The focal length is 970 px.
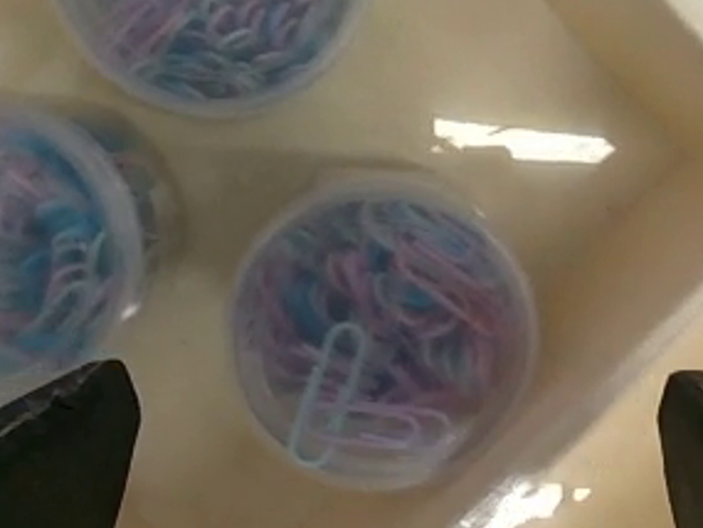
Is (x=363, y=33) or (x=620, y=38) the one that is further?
(x=363, y=33)

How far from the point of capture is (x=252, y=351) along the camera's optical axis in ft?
0.603

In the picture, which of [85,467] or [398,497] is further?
[398,497]

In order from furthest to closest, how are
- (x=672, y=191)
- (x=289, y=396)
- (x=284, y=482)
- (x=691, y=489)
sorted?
(x=284, y=482) > (x=672, y=191) > (x=289, y=396) > (x=691, y=489)

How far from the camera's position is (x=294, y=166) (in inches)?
9.00

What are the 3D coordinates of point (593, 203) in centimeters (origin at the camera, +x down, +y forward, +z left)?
(-1.4, 22.6, -5.7)

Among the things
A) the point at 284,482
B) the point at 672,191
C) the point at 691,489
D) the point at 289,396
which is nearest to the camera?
the point at 691,489

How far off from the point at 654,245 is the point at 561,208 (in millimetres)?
37

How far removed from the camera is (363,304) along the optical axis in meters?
0.181

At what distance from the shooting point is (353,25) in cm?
18.0

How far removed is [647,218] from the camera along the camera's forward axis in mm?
211

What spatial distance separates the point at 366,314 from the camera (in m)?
0.181

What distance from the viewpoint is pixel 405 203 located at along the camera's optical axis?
179 mm

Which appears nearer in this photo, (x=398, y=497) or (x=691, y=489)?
(x=691, y=489)

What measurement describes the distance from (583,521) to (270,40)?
0.144 m

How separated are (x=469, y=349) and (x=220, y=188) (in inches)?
3.16

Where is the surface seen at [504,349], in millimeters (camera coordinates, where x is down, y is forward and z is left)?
(16, 178, -29)

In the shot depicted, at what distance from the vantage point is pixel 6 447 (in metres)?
0.113

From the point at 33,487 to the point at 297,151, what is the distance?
0.407 ft

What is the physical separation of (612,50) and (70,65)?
12.2cm

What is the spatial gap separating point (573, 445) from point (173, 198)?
0.370ft

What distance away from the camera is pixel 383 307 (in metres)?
0.181

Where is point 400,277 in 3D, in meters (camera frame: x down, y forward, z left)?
(0.003, 0.180, -0.009)
